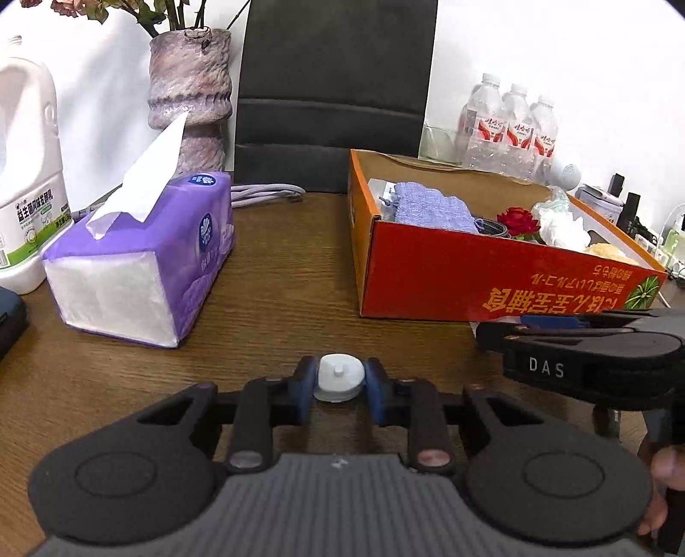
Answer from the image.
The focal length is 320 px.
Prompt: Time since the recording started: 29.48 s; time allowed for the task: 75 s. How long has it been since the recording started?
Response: 29.48 s

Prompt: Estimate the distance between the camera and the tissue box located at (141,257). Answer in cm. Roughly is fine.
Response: 13 centimetres

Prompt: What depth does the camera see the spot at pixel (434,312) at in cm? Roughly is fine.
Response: 21 centimetres

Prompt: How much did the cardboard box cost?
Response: I can't tell the box's price from the photo.

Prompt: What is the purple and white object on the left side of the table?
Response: It is a pack of tissues with one tissue sticking out of the top.

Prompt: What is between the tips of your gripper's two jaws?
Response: A small, round white object

